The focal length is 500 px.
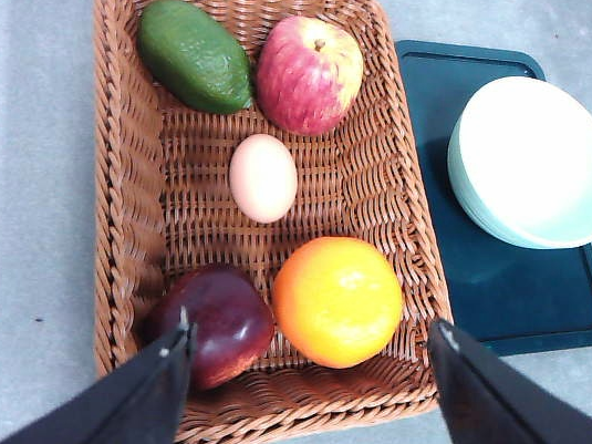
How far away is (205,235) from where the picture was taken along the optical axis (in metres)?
0.333

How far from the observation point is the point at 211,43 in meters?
0.317

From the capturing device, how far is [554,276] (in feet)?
1.344

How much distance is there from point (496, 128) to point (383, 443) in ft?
0.871

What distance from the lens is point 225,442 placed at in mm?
247

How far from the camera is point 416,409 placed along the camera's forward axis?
280 millimetres

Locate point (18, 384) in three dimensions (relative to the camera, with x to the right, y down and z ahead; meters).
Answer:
(-0.155, 0.091, 0.291)

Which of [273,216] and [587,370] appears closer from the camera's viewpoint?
[273,216]

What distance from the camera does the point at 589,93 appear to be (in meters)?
0.494

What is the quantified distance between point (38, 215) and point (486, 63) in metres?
0.394

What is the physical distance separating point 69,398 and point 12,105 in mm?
190

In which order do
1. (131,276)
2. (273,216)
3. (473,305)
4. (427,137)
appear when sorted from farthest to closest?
(427,137)
(473,305)
(273,216)
(131,276)

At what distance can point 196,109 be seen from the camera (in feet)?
1.142

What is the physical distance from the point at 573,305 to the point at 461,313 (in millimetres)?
106

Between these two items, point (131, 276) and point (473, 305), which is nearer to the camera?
point (131, 276)

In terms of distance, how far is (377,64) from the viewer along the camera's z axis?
359mm

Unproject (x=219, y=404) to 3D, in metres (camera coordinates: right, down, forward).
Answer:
(-0.040, 0.097, 0.271)

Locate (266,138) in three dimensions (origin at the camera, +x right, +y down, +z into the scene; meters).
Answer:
(-0.019, -0.054, 0.328)

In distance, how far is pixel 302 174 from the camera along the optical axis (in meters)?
0.366

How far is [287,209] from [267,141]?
47 millimetres

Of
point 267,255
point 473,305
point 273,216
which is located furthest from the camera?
point 473,305
